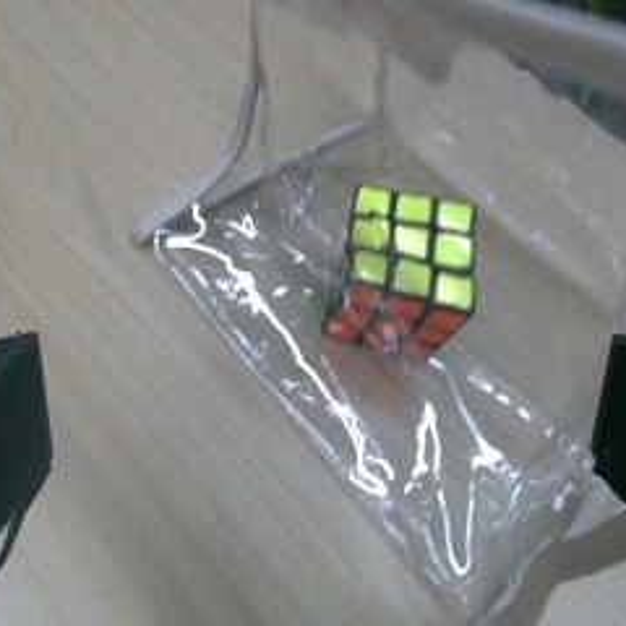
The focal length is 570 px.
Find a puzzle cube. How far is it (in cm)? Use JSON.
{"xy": [405, 293], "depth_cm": 23.9}
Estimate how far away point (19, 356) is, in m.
0.078
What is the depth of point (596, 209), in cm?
37.4
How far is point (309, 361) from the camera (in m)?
0.278
